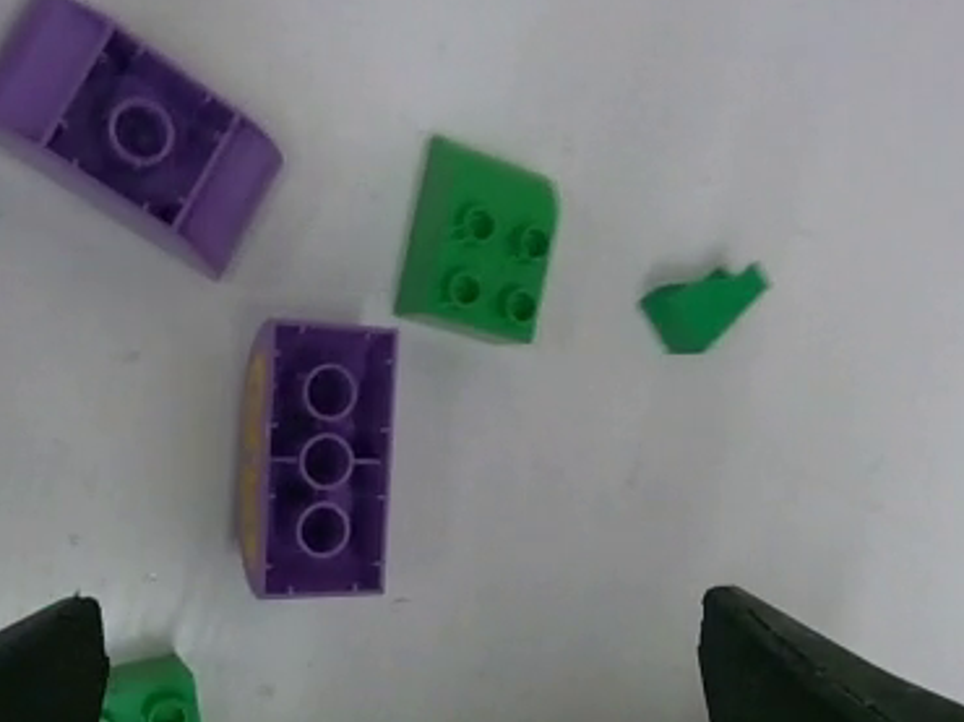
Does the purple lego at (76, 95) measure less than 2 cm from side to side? No
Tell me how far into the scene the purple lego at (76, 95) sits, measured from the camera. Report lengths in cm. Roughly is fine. 21
